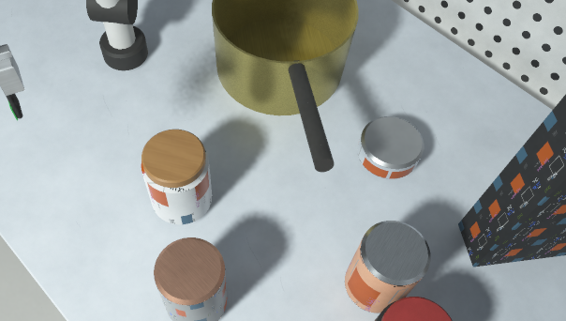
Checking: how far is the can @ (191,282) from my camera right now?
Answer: 54.5 centimeters
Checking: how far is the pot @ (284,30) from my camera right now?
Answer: 88.3 centimeters
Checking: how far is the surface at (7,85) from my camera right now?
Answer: 40.3 centimeters
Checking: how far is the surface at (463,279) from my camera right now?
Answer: 68.6 centimeters
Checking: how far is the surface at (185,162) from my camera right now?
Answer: 61.7 centimeters
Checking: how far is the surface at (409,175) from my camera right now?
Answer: 76.0 centimeters
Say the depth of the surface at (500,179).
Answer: 61.3 centimeters
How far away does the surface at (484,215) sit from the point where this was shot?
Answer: 65.4 centimeters
